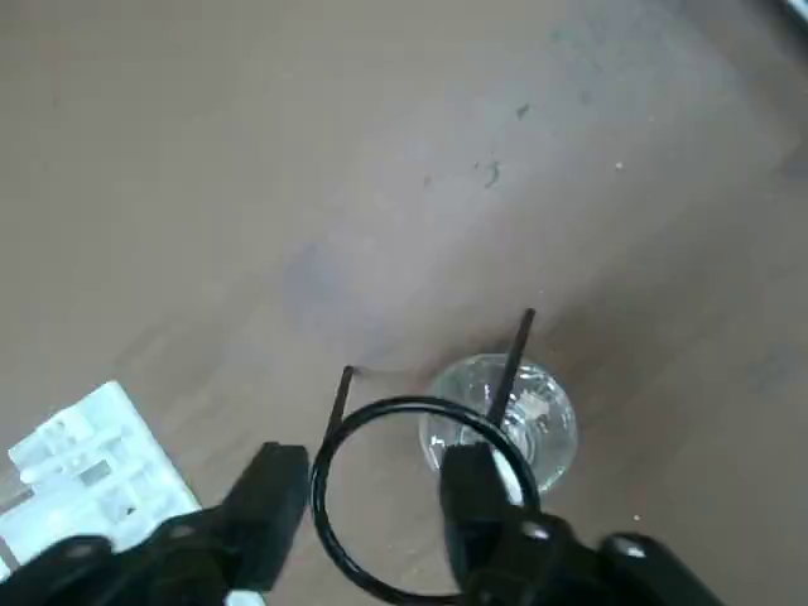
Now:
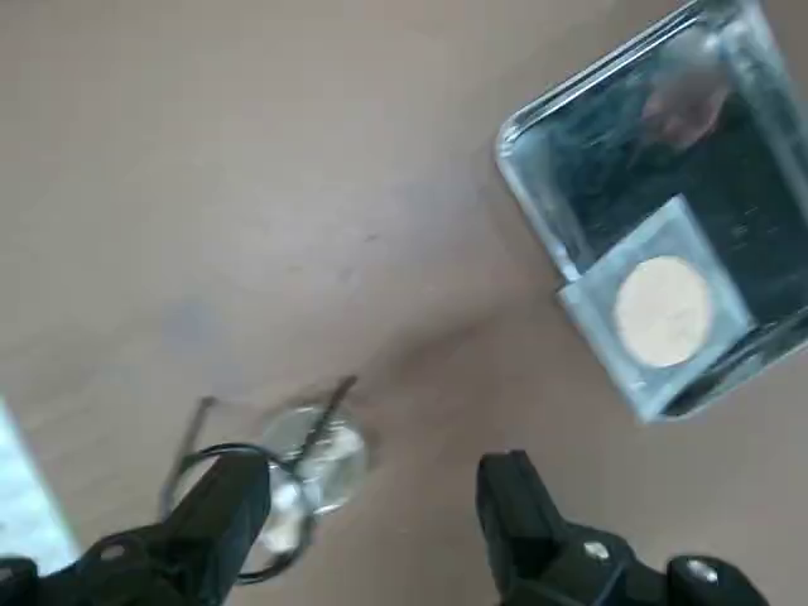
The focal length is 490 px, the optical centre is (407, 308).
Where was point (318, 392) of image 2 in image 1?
[485, 339]
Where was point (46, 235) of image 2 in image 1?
[142, 211]
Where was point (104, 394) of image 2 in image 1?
[234, 384]
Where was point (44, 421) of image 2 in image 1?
[181, 424]
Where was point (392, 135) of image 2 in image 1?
out of view
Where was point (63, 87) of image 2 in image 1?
[127, 34]
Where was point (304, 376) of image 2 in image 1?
[463, 322]
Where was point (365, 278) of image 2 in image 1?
[521, 172]
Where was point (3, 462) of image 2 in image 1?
[151, 474]
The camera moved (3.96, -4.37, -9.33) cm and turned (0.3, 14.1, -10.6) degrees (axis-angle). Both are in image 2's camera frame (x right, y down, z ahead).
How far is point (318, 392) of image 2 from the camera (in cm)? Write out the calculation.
Match in image 1: (485, 339)
Lens distortion: small
Corrected for the turn = (485, 339) rotated by (-0.3, -14.1, 10.6) degrees = (357, 344)
Shift in y = 344 - 392 = -48 px
Pixels from centre = 344 - 308 = 36 px
Depth = (focal length * move down - pixels from centre * move ahead) / shift = (490 * (-4.37) - 36 * (-9.33)) / (-48) = (-2141.3 - (-335.88)) / (-48) = -1805.42 / (-48) = 37.6 cm
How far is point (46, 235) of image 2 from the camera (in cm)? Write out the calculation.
Match in image 1: (142, 211)
Lens distortion: small
Corrected for the turn = (142, 211) rotated by (-0.3, -14.1, 10.6) degrees = (-12, 128)
Shift in y = 128 - 235 = -107 px
Pixels from centre = 128 - 308 = -180 px
Depth = (focal length * move down - pixels from centre * move ahead) / shift = (490 * (-4.37) - (-180) * (-9.33)) / (-107) = (-2141.3 - 1679.4) / (-107) = -3820.7 / (-107) = 35.7 cm
